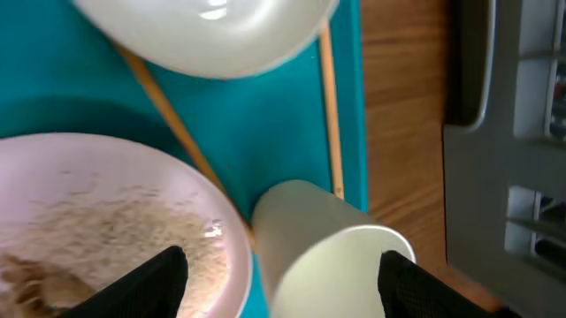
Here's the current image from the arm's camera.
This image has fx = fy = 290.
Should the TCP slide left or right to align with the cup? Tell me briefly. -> The answer is right.
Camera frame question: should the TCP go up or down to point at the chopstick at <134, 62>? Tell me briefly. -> Should be up.
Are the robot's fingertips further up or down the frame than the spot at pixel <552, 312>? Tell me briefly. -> The robot's fingertips are further up in the frame.
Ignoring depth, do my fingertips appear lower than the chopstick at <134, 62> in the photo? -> Yes.
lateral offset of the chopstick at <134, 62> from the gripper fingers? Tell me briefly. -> Probably 3.1in left.
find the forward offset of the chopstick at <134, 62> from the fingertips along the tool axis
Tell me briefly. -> Around 3.4in to go.
